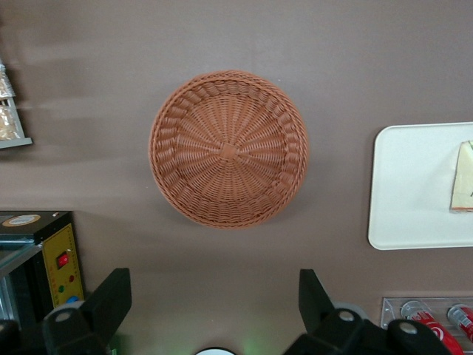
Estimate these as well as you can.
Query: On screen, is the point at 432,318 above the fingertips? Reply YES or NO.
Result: NO.
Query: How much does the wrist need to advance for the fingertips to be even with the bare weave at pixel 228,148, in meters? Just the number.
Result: 0.42
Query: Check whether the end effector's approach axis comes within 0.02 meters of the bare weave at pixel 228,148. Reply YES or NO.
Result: NO.
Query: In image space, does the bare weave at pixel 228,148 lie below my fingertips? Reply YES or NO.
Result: NO.
